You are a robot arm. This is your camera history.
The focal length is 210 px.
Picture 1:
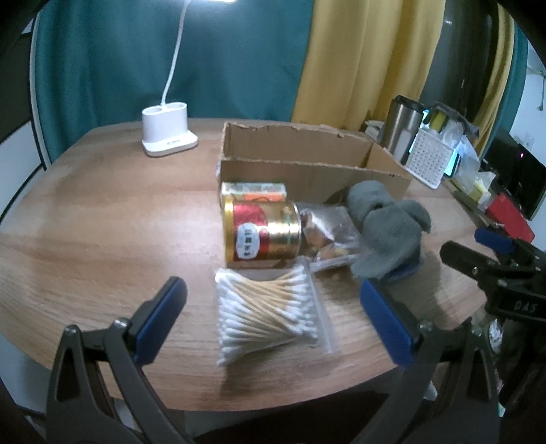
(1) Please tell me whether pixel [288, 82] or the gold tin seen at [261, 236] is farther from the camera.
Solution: pixel [288, 82]
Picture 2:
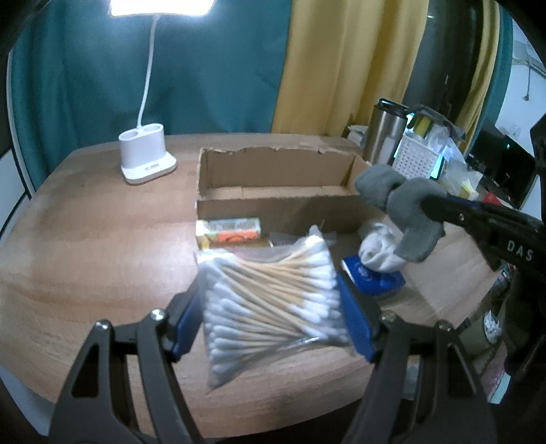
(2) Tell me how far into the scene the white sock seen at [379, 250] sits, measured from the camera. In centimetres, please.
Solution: 21.3
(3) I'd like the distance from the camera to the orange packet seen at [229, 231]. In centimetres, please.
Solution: 19.6
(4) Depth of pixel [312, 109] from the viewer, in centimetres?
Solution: 52.0
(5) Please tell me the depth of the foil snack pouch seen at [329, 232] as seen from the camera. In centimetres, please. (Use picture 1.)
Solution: 18.4
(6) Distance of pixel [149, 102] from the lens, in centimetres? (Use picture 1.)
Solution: 42.3
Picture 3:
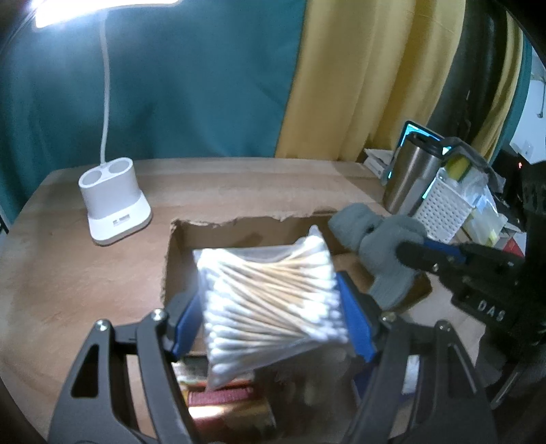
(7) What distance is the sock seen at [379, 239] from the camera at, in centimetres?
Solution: 15.0
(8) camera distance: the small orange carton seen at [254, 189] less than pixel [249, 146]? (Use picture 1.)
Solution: yes
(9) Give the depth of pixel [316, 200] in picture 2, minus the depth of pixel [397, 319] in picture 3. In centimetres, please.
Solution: 16.0
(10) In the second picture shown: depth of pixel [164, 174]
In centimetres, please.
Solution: 33.1
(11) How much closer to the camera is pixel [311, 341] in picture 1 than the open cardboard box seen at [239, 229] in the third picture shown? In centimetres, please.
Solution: 8.1
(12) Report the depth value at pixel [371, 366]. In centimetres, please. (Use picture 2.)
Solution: 14.8
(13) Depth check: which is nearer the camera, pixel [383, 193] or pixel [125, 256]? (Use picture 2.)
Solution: pixel [383, 193]
